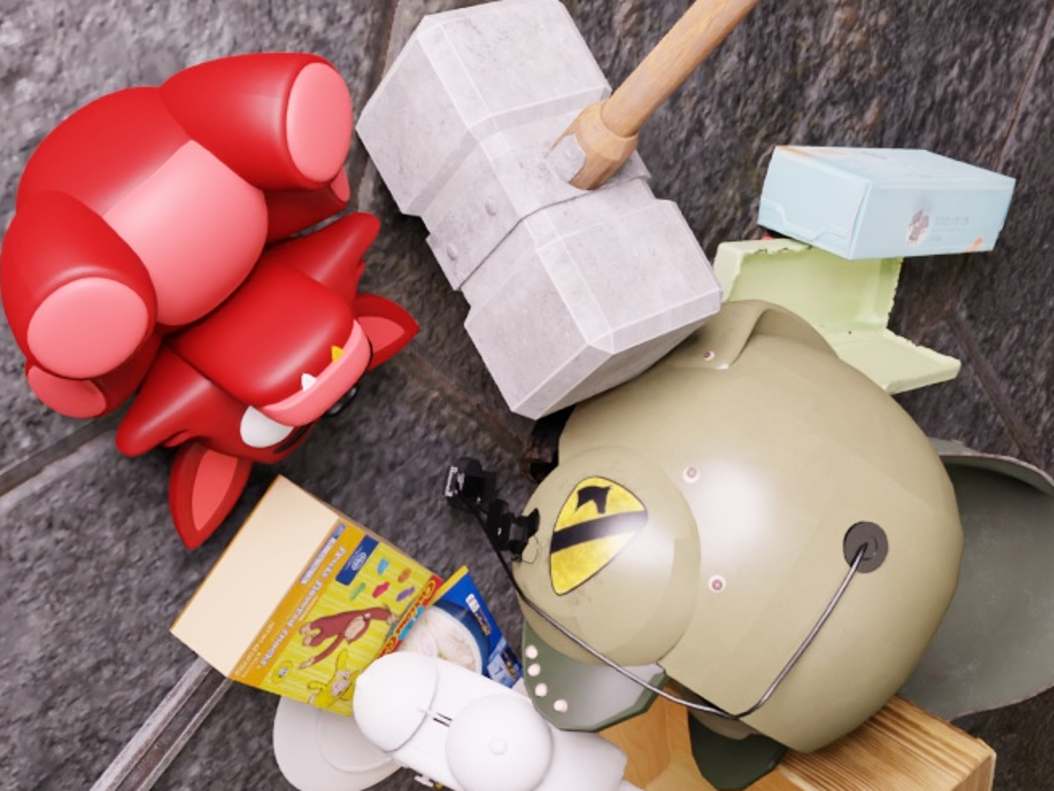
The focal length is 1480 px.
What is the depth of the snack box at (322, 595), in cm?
73.4
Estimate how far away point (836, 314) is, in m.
0.887
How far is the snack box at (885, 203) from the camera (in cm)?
93.7
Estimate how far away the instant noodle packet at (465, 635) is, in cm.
85.8
